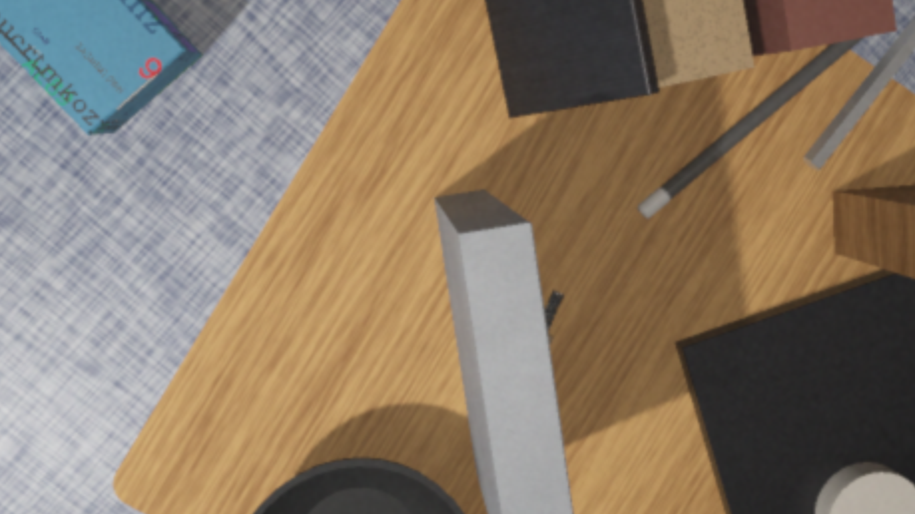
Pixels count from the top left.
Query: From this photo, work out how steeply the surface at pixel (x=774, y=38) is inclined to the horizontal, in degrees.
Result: 90°
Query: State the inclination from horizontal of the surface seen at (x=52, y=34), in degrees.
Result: 0°
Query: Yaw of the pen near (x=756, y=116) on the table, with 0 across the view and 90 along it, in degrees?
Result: 39°
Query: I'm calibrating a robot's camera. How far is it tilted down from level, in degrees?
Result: 80°
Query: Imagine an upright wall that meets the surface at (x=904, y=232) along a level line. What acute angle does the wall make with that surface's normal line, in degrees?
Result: 90°
